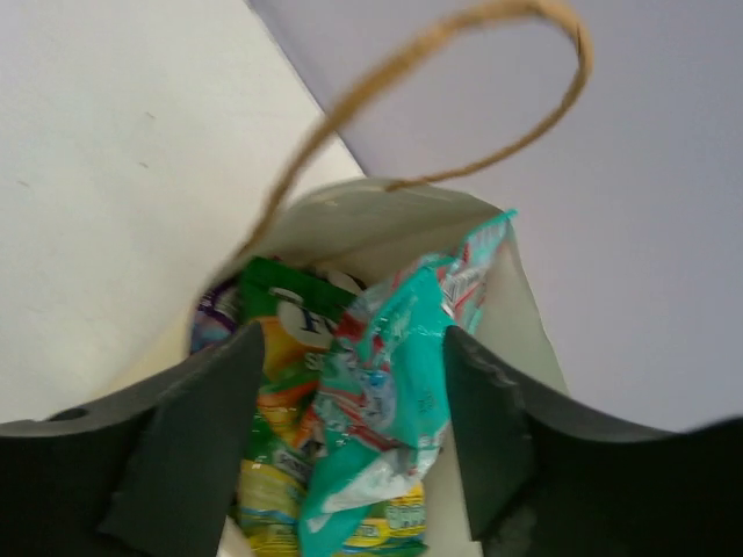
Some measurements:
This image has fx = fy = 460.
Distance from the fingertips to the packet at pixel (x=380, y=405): 66 mm.
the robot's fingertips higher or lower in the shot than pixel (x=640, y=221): Lower.
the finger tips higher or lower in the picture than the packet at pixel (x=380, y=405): Higher.
